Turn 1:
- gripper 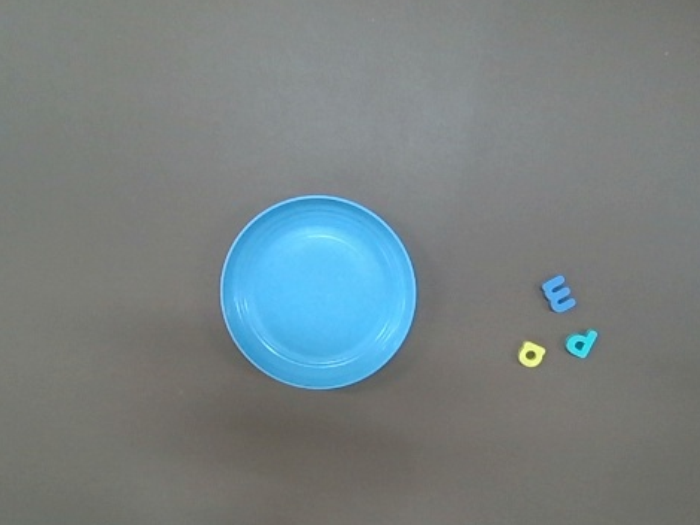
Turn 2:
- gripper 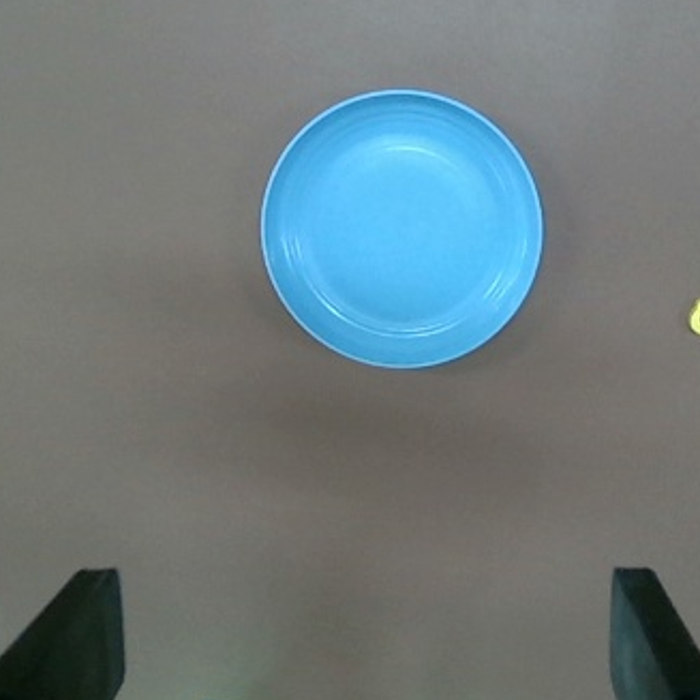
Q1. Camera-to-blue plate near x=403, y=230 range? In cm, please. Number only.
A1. 60.0

